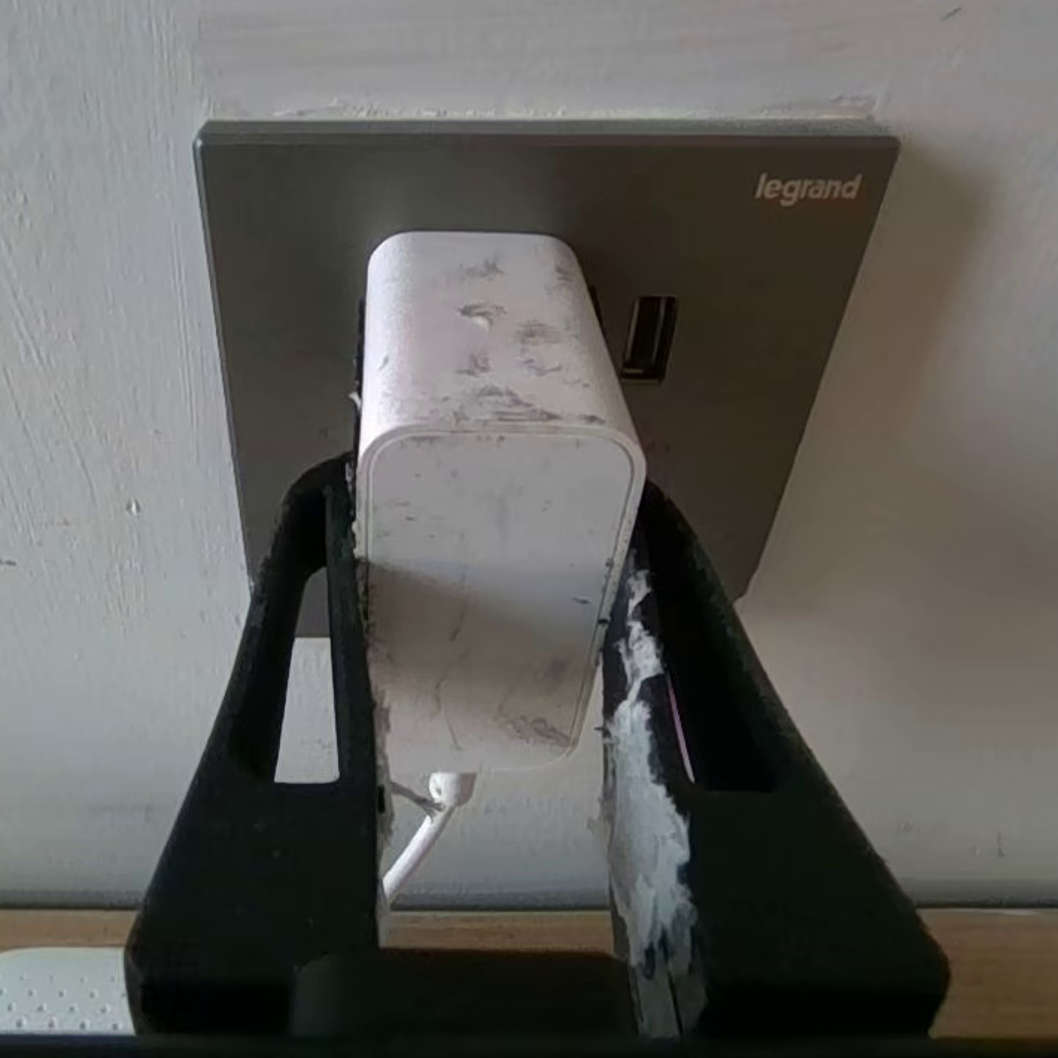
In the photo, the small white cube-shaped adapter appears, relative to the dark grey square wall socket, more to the left.
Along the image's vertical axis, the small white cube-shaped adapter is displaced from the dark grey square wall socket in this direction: down.
